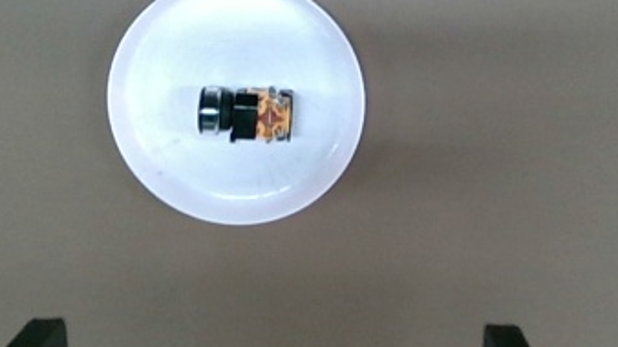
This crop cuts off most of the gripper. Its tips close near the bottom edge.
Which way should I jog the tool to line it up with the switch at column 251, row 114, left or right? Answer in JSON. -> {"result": "left"}
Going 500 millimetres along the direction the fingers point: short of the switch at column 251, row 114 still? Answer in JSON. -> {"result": false}
